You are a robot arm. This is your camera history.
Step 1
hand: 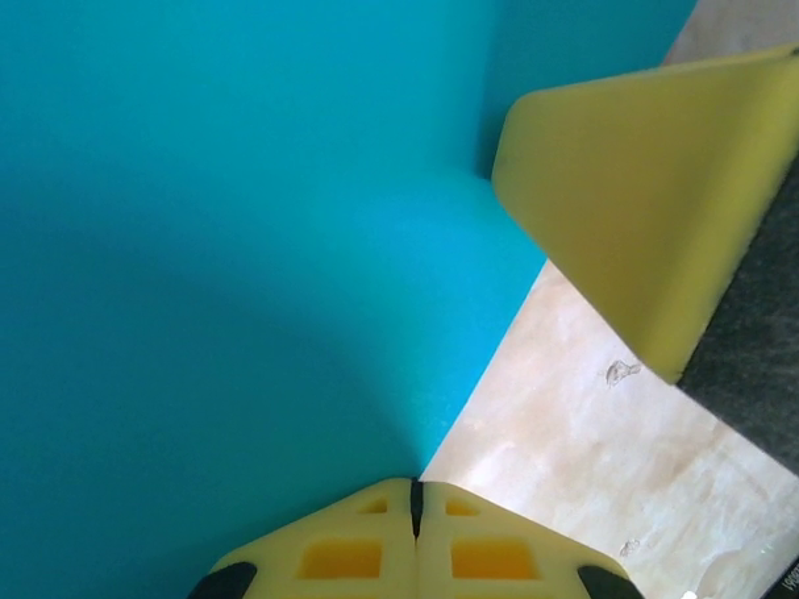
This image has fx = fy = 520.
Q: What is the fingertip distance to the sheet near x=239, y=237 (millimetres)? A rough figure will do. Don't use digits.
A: fifty-eight millimetres
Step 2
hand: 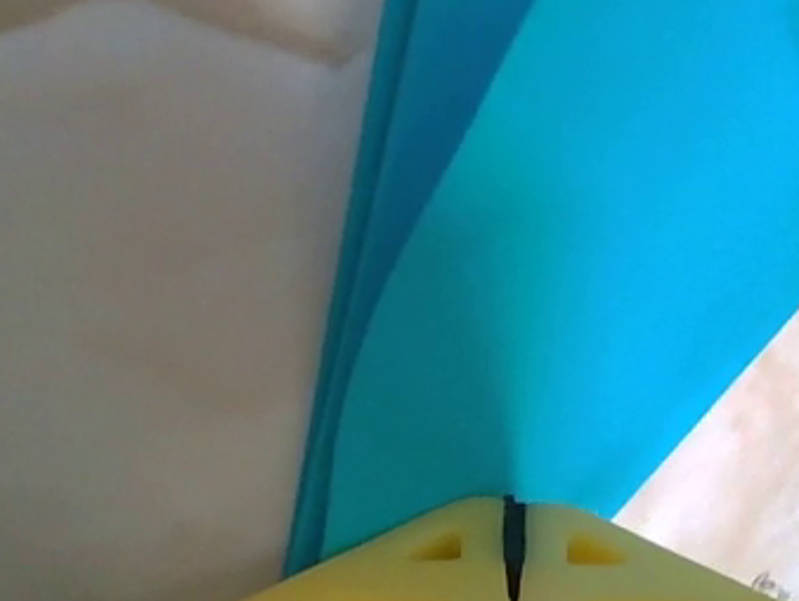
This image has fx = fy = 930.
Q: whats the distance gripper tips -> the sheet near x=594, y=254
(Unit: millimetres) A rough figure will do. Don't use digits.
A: thirty-one millimetres
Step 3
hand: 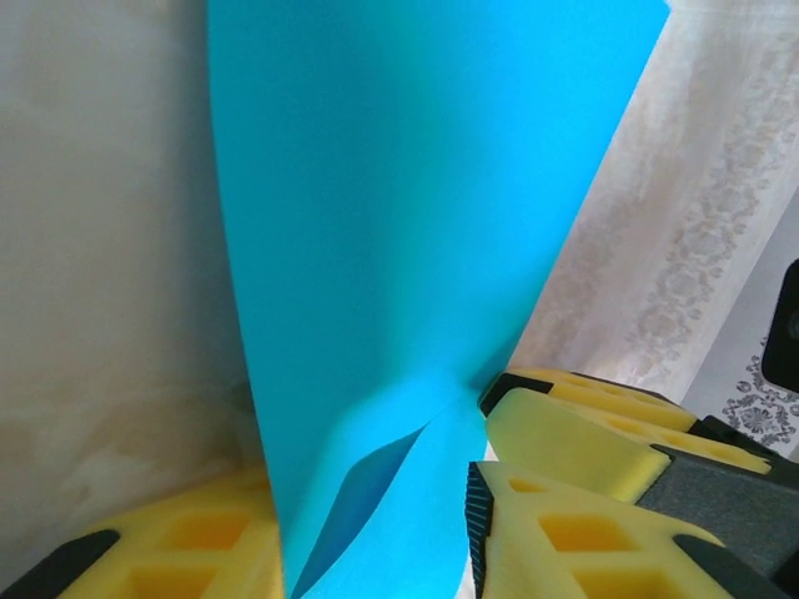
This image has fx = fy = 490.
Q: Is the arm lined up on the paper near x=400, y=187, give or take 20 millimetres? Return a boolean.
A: false
